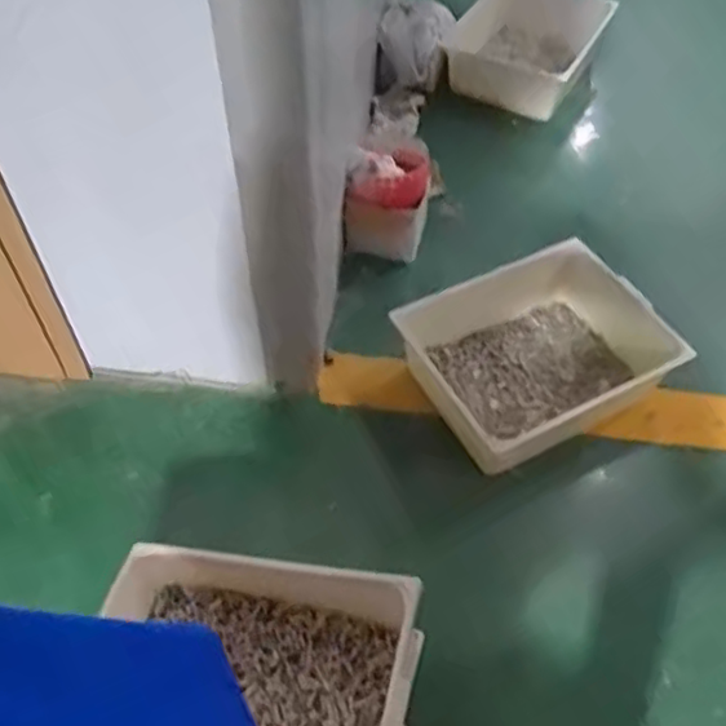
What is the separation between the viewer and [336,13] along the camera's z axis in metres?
1.219

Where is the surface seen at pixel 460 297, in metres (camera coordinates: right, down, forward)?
(0.154, -0.103, 1.229)

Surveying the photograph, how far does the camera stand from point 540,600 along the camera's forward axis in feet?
3.342

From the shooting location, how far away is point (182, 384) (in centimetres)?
122.8

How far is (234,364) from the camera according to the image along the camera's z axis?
122.1cm

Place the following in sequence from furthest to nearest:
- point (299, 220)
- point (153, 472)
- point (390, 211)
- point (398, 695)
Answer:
point (390, 211) → point (153, 472) → point (299, 220) → point (398, 695)

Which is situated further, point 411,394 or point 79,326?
point 411,394

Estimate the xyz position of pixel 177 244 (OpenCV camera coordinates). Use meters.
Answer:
(-0.230, -0.146, 0.973)

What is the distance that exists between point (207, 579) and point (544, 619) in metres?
0.442

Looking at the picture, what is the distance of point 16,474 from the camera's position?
112.8cm

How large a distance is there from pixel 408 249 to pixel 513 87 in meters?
0.511

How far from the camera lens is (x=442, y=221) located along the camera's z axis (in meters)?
1.461

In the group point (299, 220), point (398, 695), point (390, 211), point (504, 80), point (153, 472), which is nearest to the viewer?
point (398, 695)

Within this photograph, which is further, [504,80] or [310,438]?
[504,80]

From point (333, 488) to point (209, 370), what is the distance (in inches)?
10.57

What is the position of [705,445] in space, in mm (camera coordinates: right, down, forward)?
(514, 123, 1154)

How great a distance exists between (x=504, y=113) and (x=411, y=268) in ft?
1.548

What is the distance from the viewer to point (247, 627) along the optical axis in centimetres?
86.3

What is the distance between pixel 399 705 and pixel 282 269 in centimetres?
61.0

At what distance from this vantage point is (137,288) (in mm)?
1039

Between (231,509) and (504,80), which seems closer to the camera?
(231,509)

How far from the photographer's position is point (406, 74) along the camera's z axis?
5.575ft

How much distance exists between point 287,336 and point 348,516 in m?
0.303
